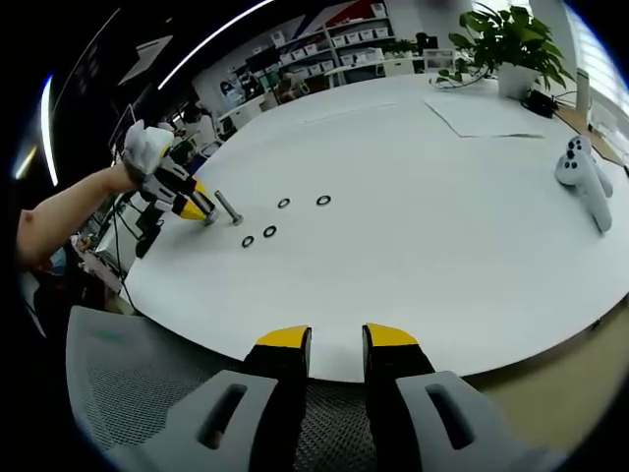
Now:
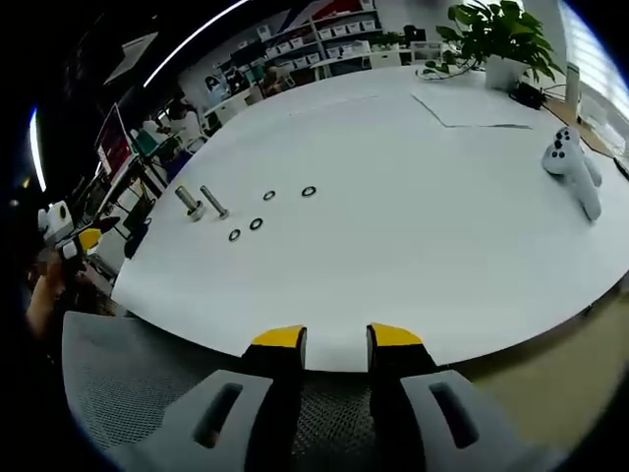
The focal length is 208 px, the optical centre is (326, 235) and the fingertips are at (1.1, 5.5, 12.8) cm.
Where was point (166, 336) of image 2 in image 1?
[174, 338]
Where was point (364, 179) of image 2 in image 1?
[378, 188]
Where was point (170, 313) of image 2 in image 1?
[178, 315]
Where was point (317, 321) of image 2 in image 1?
[325, 326]
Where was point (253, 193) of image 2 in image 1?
[268, 200]
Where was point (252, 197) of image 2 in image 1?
[266, 204]
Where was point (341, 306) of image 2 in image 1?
[349, 312]
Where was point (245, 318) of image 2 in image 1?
[254, 322]
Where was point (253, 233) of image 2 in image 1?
[267, 240]
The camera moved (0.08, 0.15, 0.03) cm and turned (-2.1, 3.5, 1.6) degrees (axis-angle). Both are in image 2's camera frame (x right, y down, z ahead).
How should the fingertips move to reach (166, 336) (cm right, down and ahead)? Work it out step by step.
Same point in image 1: (174, 338)
Lens distortion: too large to triangulate
Estimated depth ≈ 18.7 cm
Right of the camera ≈ -21.1 cm
Down from the camera ≈ 13.4 cm
Offset = (right, down, depth) − fingertips = (-21.1, 13.4, 18.7) − (1.1, 5.5, 12.8) = (-22.2, 7.9, 5.9) cm
Between the fingers? no
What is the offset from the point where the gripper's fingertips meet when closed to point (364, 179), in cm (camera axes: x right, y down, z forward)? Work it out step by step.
Same point in image 1: (378, 188)
Lens distortion: small
With the camera's turn undone = (378, 188) rotated by (2.1, -3.5, -1.6) degrees = (364, 179)
Disparity in x = 364 − 364 = 0 px, too small to triangulate
Estimated depth ≈ 24.3 cm
Right of the camera ≈ 4.6 cm
Down from the camera ≈ -6.8 cm
Offset = (right, down, depth) − fingertips = (4.6, -6.8, 24.3) − (1.1, 5.5, 12.8) = (3.5, -12.3, 11.5) cm
Between the fingers? no
